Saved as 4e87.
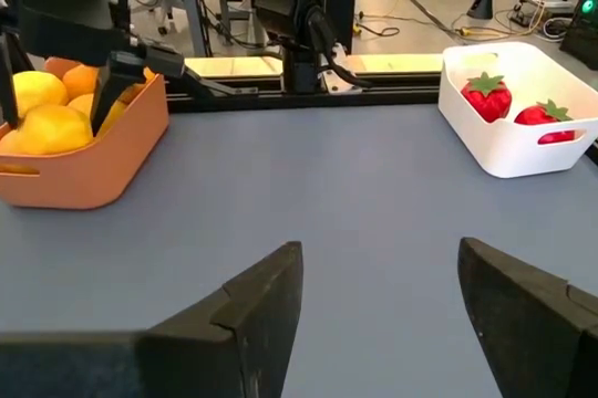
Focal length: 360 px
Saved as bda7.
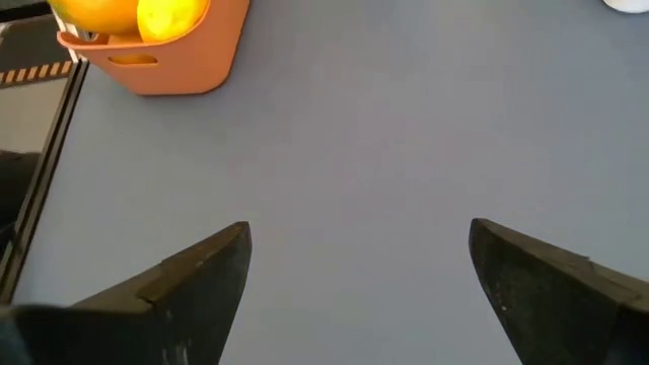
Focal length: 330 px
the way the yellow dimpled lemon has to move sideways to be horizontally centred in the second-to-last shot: right.
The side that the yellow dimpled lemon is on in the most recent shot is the left.
